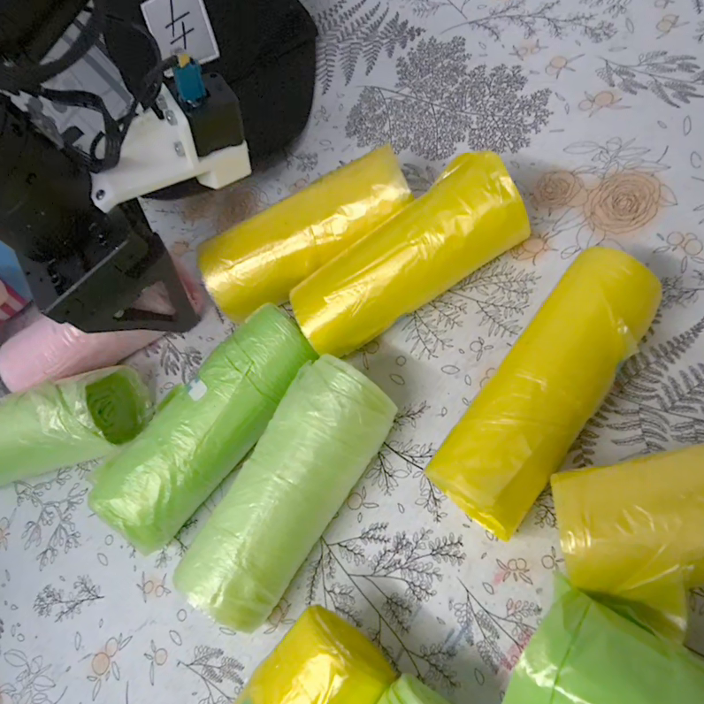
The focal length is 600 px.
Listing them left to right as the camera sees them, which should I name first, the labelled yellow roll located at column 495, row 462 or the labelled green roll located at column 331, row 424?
The labelled green roll.
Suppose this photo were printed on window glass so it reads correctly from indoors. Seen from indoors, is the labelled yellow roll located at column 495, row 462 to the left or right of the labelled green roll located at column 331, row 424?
Right.
